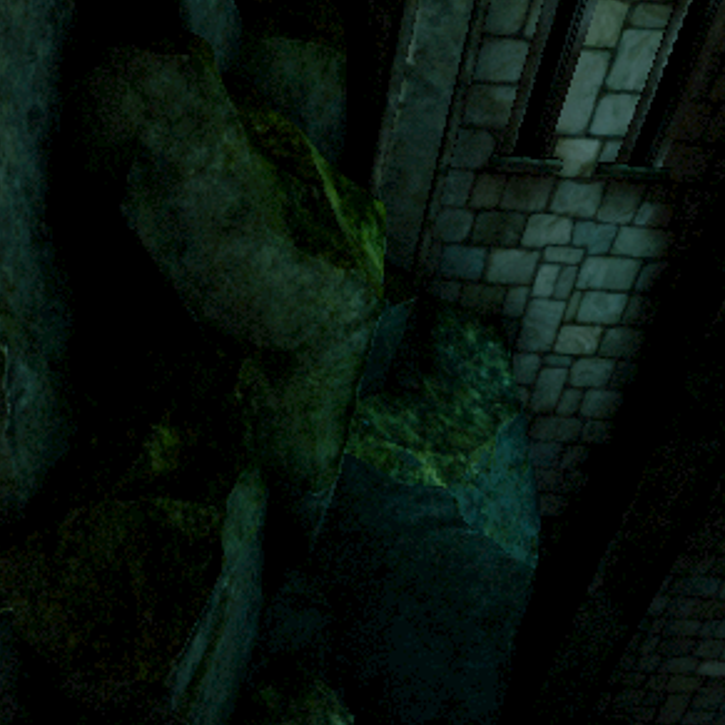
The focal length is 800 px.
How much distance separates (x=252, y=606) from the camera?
4738 mm

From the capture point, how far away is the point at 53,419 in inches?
148

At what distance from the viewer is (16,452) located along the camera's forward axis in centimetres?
347

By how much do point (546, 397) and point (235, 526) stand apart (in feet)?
16.4

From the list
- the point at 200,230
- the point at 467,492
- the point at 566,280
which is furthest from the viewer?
the point at 566,280

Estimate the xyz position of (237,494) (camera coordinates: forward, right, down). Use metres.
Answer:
(4.19, -0.68, 0.72)

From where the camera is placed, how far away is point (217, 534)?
401 cm

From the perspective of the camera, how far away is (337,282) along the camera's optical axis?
184 inches

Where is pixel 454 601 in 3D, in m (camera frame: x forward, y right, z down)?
(7.11, 0.78, 2.14)

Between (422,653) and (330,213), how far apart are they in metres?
4.36

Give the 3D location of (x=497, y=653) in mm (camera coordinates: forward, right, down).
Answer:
(7484, 1207, 2740)

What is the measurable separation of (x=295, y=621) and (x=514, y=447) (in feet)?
8.71

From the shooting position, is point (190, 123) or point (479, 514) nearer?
point (190, 123)

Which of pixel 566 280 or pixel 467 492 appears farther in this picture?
pixel 566 280

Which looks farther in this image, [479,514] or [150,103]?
[479,514]

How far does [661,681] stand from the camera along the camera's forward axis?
35.1 feet

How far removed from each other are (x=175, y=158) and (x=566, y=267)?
4615mm

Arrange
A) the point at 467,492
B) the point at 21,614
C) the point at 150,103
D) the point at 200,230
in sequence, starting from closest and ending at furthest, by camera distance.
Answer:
the point at 21,614
the point at 150,103
the point at 200,230
the point at 467,492

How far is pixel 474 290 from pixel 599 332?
4.32ft

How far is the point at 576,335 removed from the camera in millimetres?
8191

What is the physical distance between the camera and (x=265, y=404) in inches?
180

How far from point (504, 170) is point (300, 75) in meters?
2.16

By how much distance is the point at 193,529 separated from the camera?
3945 mm
